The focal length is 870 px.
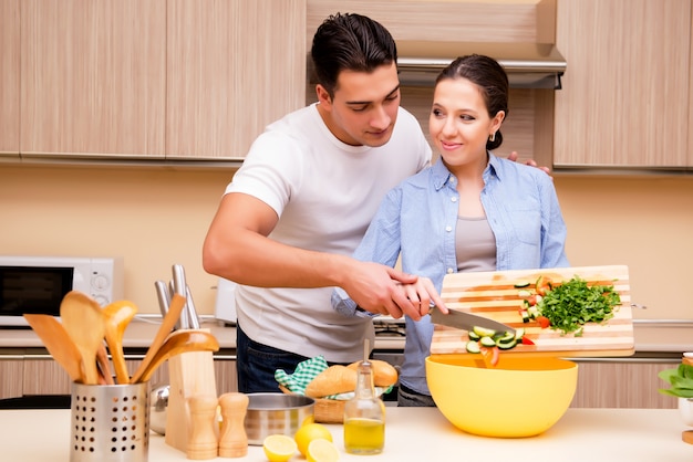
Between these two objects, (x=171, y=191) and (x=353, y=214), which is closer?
(x=353, y=214)

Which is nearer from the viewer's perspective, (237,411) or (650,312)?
(237,411)

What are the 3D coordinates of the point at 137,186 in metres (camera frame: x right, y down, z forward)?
(-0.84, -0.18, 3.51)

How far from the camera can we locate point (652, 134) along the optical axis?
328 centimetres

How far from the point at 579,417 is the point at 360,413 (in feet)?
1.73

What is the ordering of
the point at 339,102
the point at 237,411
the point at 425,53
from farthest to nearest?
1. the point at 425,53
2. the point at 339,102
3. the point at 237,411

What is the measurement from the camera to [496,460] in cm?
137

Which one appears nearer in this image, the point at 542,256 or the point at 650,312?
the point at 542,256

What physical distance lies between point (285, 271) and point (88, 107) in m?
1.71

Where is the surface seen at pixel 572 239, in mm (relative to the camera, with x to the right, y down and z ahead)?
(940, 34, 3602)

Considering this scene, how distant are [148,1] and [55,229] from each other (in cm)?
101

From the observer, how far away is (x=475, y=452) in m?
1.42

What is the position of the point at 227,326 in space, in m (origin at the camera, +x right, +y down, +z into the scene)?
(-0.45, 0.36, 3.29)

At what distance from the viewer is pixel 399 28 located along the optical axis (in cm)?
350

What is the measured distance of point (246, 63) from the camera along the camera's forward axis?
10.3ft

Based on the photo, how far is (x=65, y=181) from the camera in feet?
11.4

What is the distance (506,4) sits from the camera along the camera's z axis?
356cm

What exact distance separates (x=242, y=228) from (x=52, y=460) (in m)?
0.60

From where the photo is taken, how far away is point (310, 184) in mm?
2047

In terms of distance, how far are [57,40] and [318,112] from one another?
4.68 feet

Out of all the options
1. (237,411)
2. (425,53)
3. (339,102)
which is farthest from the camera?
(425,53)

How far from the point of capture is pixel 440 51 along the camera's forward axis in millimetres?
3139

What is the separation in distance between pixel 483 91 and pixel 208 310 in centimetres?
188
